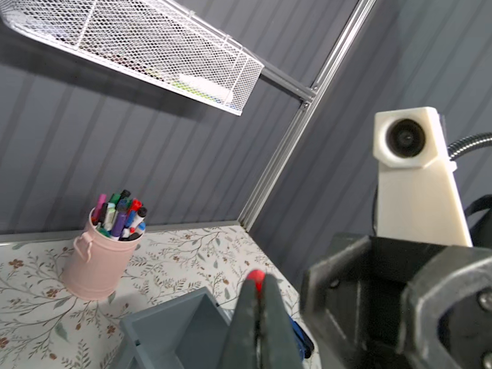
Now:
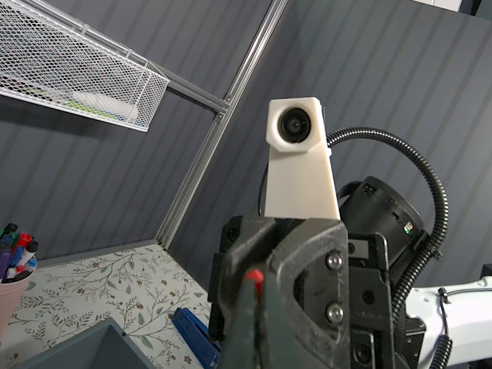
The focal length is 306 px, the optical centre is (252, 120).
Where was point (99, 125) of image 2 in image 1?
[198, 107]
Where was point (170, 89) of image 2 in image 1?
[261, 75]
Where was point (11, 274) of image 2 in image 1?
[125, 233]
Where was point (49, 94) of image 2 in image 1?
[161, 75]
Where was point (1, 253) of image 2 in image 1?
[118, 214]
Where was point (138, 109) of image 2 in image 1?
[234, 93]
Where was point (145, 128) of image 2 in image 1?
[239, 112]
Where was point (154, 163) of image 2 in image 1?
[241, 148]
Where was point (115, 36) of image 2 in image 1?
[214, 22]
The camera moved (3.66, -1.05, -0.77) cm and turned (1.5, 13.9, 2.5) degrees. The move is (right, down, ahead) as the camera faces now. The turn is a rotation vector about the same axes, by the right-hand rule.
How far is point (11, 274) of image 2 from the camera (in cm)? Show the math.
Match in image 1: (125, 233)
Lens distortion: small, but non-square pixels can throw off triangulation
Estimated depth ≈ 45.0 cm
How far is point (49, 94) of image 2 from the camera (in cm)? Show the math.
Match in image 1: (161, 75)
Lens distortion: small
With the camera's turn undone = (161, 75) rotated by (-1.5, -13.9, -2.5) degrees = (71, 85)
Disparity in x = 71 - 49 = 22 px
Pixels from centre = 71 - 252 = -181 px
Depth = (focal length * move right - pixels from centre * move ahead) / disparity = (306 * 3.66 - (-181) * (-0.77)) / 22 = (1119.96 - 139.37) / 22 = 980.59 / 22 = 44.6 cm
